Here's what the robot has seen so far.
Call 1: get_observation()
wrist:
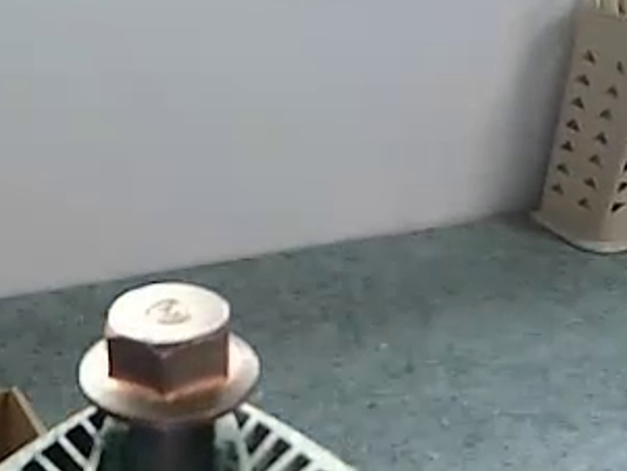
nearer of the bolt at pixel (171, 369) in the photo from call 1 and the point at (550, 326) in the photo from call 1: The bolt at pixel (171, 369) in the photo from call 1.
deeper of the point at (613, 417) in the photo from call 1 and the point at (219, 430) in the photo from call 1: The point at (613, 417) in the photo from call 1.
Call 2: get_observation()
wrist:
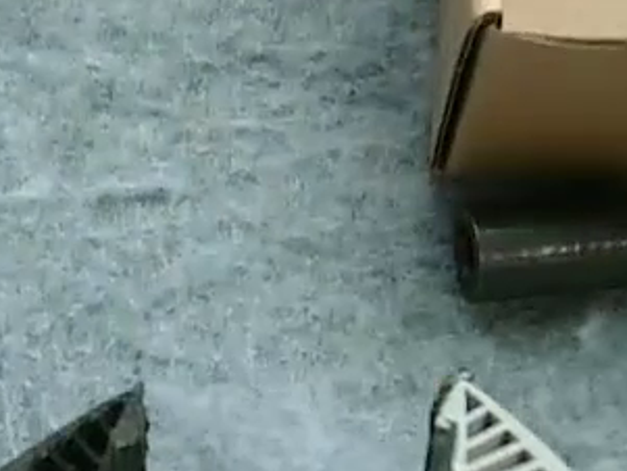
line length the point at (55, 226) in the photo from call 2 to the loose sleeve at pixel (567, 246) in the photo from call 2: 10 centimetres.
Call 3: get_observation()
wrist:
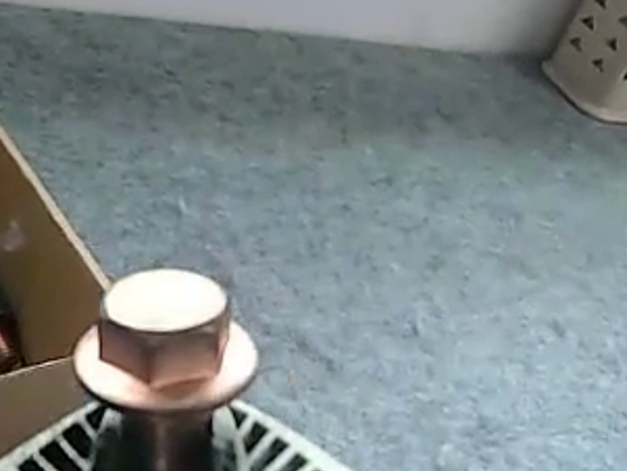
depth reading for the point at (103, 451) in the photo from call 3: 11 centimetres.
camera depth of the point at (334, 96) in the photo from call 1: 59 centimetres.
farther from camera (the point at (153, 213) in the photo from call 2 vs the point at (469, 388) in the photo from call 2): The point at (153, 213) in the photo from call 2.
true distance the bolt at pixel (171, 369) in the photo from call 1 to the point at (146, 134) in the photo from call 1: 43 centimetres.
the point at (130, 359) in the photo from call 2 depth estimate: 17 centimetres.
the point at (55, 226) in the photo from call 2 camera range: 19 centimetres.
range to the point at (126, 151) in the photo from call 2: 19 centimetres.
